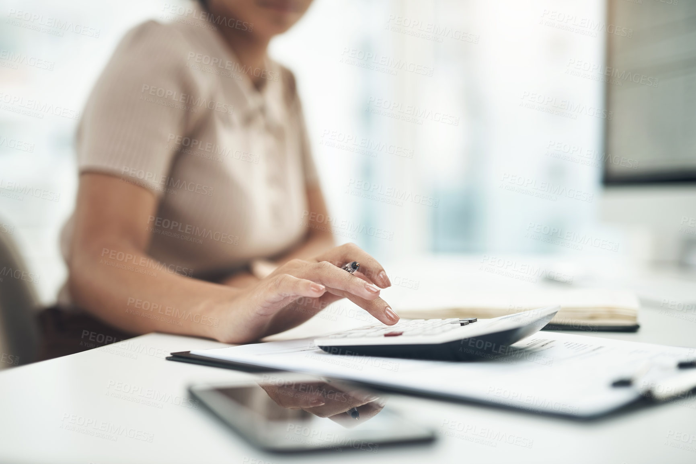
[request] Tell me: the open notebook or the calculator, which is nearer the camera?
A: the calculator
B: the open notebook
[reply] A: the calculator
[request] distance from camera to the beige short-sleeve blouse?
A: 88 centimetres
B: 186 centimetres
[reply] A: 88 centimetres
